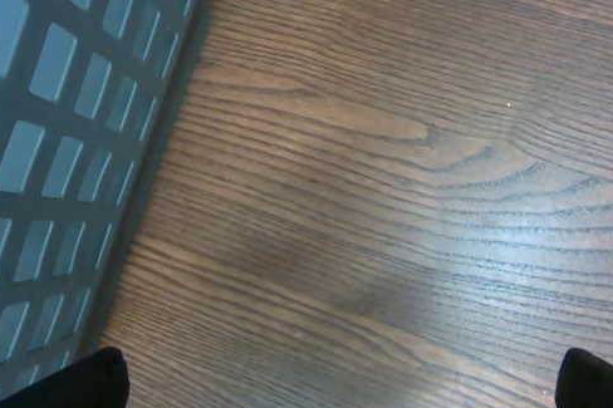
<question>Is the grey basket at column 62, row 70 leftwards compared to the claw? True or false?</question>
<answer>True.</answer>
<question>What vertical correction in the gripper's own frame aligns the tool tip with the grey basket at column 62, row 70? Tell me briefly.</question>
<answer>It's 5.9cm up.</answer>
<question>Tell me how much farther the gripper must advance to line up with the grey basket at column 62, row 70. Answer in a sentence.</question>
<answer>Along the tool axis, the grey basket at column 62, row 70 sits beyond the tool tip by 8.5cm.</answer>
